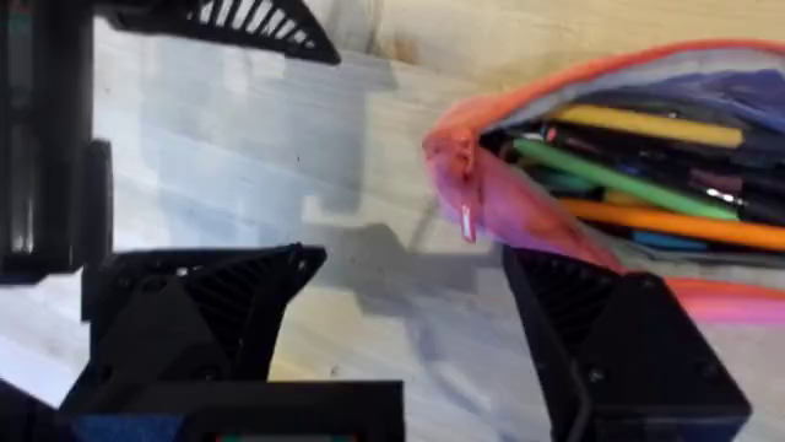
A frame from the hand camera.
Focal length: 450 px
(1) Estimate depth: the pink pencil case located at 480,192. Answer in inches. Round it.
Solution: In camera coordinates, the pink pencil case located at 480,192 has a depth of 8 inches.
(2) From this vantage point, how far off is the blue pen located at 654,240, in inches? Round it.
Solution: The z-distance from the camera to the blue pen located at 654,240 is 9 inches.
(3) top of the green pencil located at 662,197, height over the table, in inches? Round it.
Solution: The top of the green pencil located at 662,197 is 2 inches above the table.
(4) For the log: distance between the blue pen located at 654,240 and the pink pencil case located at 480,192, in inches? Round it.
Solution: distance from the blue pen located at 654,240 to the pink pencil case located at 480,192 is roughly 4 inches
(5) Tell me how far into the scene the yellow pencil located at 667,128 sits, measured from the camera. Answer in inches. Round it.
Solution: The camera sees the yellow pencil located at 667,128 at a depth of 9 inches.
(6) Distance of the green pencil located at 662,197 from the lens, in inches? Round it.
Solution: From where the picture was taken, the green pencil located at 662,197 is about 9 inches away.
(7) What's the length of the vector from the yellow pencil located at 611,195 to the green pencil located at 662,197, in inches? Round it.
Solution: The distance separating the yellow pencil located at 611,195 and the green pencil located at 662,197 is roughly 1 inch.
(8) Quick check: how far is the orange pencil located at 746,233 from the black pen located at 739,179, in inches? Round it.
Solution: Taking depth into account, the orange pencil located at 746,233 and the black pen located at 739,179 are 1 inch apart.
